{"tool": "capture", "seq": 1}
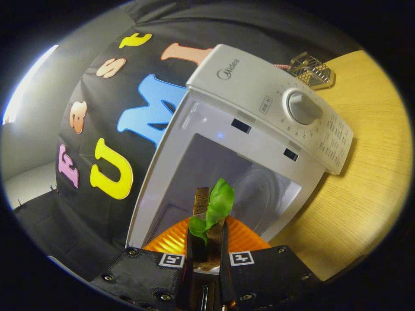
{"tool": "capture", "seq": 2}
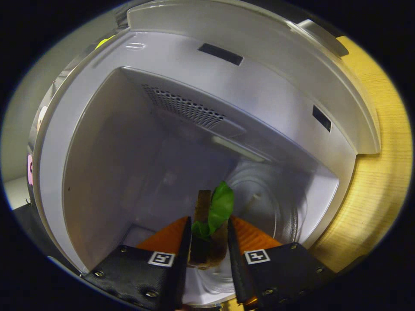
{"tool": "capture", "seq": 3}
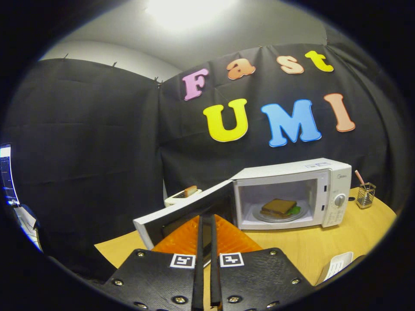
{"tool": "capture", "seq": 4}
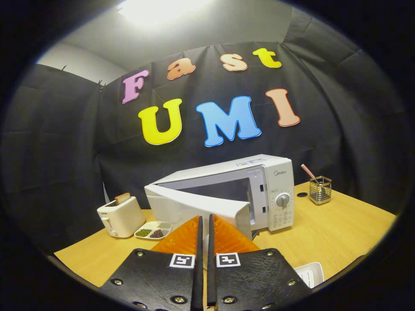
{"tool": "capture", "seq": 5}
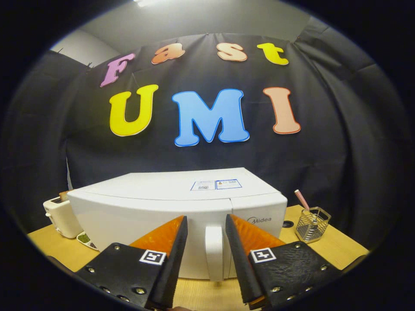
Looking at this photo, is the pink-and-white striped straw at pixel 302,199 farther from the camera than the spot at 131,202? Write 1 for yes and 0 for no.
1
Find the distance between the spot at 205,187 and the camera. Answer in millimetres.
The depth of the spot at 205,187 is 234 millimetres.
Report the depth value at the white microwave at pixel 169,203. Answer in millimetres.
The white microwave at pixel 169,203 sits 168 millimetres from the camera.
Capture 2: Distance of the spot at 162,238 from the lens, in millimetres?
The scene depth at the spot at 162,238 is 82 millimetres.
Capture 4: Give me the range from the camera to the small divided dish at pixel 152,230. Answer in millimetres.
The camera sees the small divided dish at pixel 152,230 at a depth of 466 millimetres.
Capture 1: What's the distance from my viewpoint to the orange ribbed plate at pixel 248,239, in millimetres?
The distance from the camera to the orange ribbed plate at pixel 248,239 is 85 millimetres.
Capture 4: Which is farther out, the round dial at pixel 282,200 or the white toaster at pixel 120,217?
Checking the round dial at pixel 282,200 against the white toaster at pixel 120,217, the farther from the camera turns out to be the white toaster.
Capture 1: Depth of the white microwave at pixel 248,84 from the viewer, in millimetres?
The distance from the camera to the white microwave at pixel 248,84 is 112 millimetres.
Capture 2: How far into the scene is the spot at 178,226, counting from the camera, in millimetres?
The spot at 178,226 has a depth from the camera of 101 millimetres.
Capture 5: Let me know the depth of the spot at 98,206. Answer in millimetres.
Measured from the camera, the spot at 98,206 is 161 millimetres away.
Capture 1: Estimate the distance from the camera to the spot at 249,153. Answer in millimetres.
From the lens, the spot at 249,153 is about 151 millimetres away.
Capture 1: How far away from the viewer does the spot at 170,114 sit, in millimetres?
In camera coordinates, the spot at 170,114 has a depth of 570 millimetres.
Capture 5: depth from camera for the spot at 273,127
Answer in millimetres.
Relative to the camera, the spot at 273,127 sits at a depth of 589 millimetres.
